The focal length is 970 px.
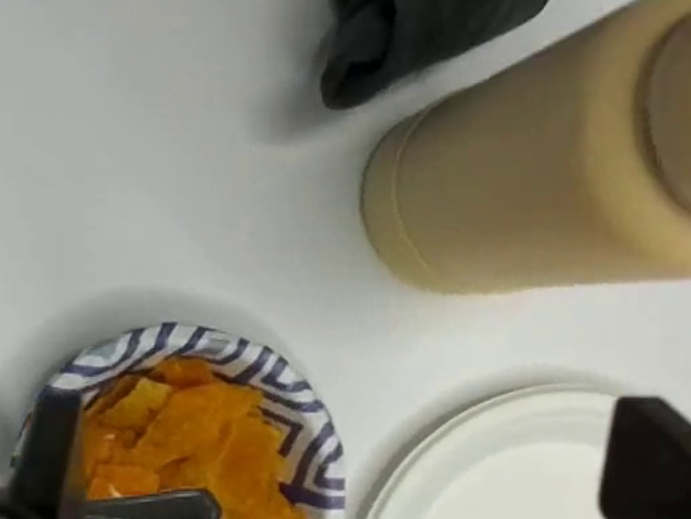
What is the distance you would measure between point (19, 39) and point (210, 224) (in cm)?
12.6

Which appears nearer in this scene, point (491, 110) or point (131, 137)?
point (491, 110)

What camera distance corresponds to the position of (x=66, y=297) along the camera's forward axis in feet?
1.46

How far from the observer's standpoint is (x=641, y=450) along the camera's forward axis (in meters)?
0.16

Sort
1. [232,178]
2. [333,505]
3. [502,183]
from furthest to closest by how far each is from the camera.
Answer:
[232,178] > [333,505] > [502,183]

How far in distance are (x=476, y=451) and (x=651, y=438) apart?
341 mm

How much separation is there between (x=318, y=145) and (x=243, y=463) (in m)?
0.16

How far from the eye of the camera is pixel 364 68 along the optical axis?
0.43m

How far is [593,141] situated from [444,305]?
0.681 ft

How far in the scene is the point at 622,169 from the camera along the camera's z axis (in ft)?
0.99

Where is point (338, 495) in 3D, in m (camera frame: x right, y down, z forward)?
(-0.003, 0.106, 0.437)

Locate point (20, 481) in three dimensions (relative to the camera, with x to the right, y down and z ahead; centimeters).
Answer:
(-4.2, 2.9, 12.1)

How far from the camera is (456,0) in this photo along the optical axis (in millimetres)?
430

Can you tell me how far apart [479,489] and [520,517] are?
0.03 meters

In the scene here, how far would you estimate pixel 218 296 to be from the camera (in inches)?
18.41

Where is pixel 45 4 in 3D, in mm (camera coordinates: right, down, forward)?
(-142, -122, 452)

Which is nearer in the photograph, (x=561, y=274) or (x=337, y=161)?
(x=561, y=274)

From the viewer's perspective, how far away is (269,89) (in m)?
0.48

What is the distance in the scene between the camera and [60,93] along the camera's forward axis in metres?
0.45

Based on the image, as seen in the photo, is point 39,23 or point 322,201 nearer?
point 39,23

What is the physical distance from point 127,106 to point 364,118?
117mm

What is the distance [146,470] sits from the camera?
44.0 cm

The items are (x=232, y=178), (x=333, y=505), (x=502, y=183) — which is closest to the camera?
(x=502, y=183)
